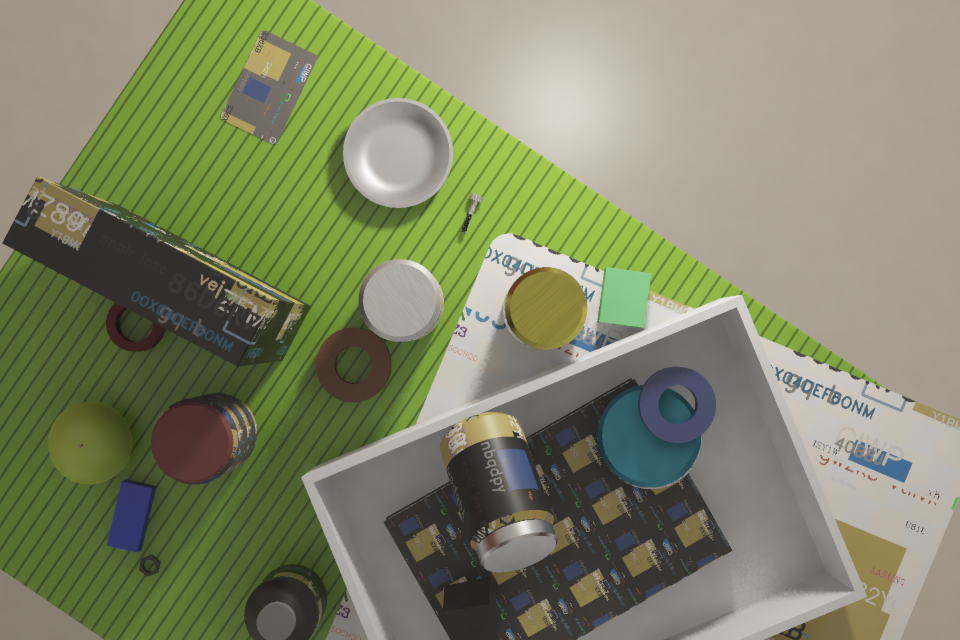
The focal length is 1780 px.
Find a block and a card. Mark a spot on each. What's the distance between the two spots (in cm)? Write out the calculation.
Block: at (624, 297), depth ≈ 151.5 cm
Card: at (269, 87), depth ≈ 154.2 cm
Difference across the image ≈ 35.5 cm
Depth difference = 154.2 - 151.5 = 2.7 cm
Distance = √(difference across the image² + depth difference²) = √(35.5² + 2.7²) = 35.6 cm
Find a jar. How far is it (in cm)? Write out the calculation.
Location: (203, 438)
Edge pixels: (184, 399), (222, 475)
Span in the image = √((222 - 184)² + (475 - 399)²) = 85 px
True span ≈ 6.7 cm
Depth = focal length · true span / span in the image = 1780 · 6.7 / 85 = 140.3 cm
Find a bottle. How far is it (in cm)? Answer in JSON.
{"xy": [286, 604], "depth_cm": 142.2}
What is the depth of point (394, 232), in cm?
154.2
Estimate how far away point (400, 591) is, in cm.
153.5
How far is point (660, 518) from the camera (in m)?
1.501
